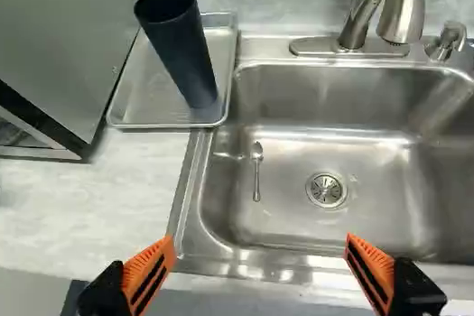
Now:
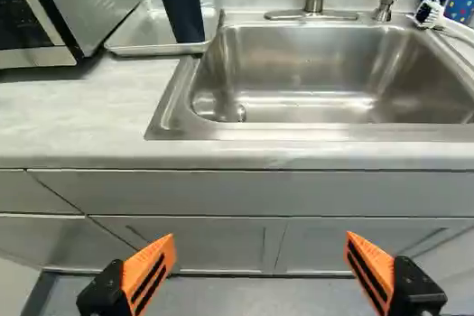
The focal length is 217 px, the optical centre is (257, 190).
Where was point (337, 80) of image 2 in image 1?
[370, 120]
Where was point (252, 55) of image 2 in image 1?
[272, 94]
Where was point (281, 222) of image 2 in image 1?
hidden
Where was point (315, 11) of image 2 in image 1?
[353, 47]
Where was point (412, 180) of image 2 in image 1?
hidden
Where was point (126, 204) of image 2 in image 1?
hidden
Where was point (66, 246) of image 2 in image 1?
hidden
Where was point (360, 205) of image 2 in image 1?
hidden
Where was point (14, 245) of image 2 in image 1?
hidden
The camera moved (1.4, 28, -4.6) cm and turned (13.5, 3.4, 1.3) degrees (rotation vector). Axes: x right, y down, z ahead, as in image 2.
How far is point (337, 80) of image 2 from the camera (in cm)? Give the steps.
Match in image 1: (370, 120)
Lens distortion: small
Corrected for the turn = (370, 120) rotated by (-13.5, -3.4, -1.3) degrees = (348, 172)
Disparity in y = 172 - 80 = 92 px
Pixels from centre = 172 - 190 = -18 px
Depth = (focal length * move down - pixels from centre * move ahead) / disparity = (217 * 28 - (-18) * (-4.6)) / 92 = (6076 - 82.8) / 92 = 5993.2 / 92 = 65.1 cm
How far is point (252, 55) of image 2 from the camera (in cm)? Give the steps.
Match in image 1: (272, 94)
Lens distortion: small
Corrected for the turn = (272, 94) rotated by (-13.5, -3.4, -1.3) degrees = (257, 150)
Disparity in y = 150 - 55 = 95 px
Pixels from centre = 150 - 190 = -40 px
Depth = (focal length * move down - pixels from centre * move ahead) / disparity = (217 * 28 - (-40) * (-4.6)) / 95 = (6076 - 184) / 95 = 5892 / 95 = 62.0 cm
